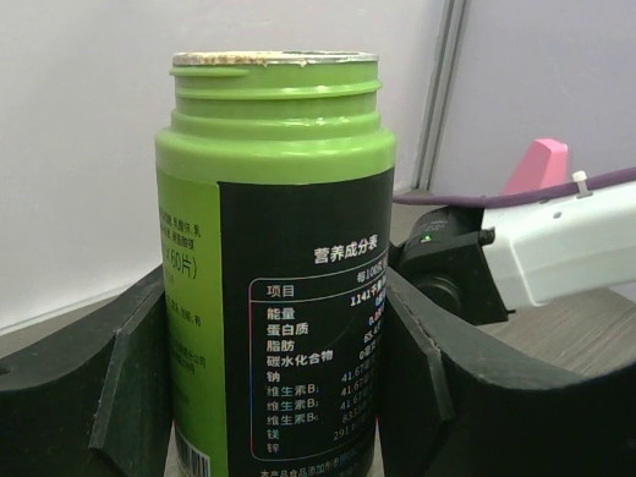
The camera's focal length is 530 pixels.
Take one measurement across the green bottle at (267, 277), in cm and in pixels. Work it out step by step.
True size ≈ 4.5 cm
Opposite edges: (164, 277), (383, 277)
Size in pixels = 383 − 164 = 219 px
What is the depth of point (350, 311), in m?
0.104
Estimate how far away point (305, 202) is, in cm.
9.4
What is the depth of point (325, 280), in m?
0.099
